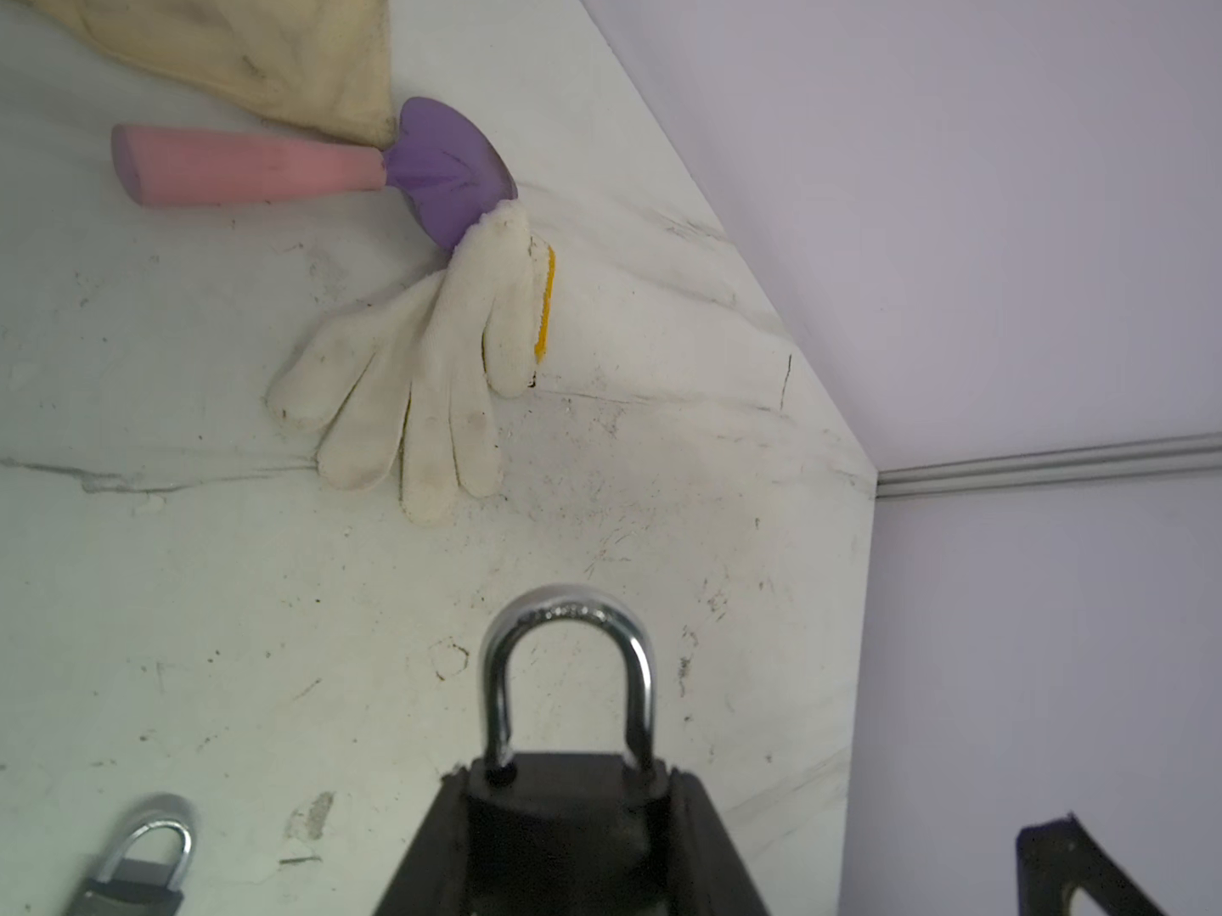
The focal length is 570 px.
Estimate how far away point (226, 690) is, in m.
0.231
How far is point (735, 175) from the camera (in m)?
0.529
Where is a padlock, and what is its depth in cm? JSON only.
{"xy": [568, 813], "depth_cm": 8.3}
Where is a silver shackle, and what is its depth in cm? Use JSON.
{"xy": [546, 604], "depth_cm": 9.7}
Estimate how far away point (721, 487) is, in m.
0.509
